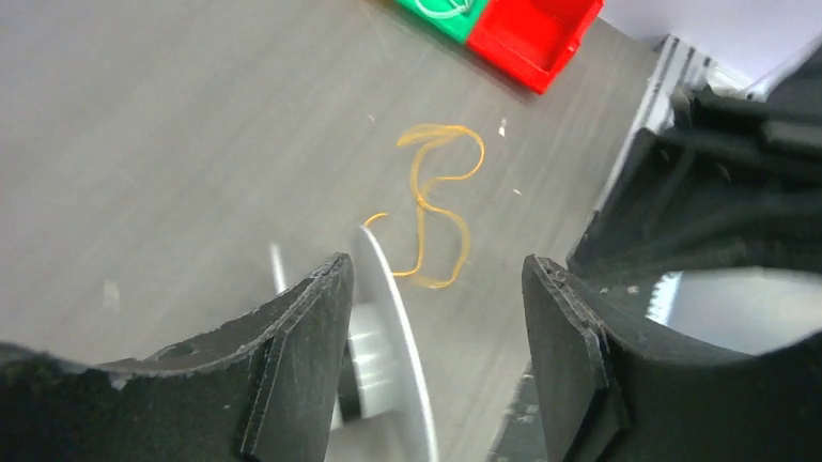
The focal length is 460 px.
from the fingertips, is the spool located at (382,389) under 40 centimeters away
Yep
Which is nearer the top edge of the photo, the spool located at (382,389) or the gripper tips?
The gripper tips
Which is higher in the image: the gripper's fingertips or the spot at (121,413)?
The gripper's fingertips
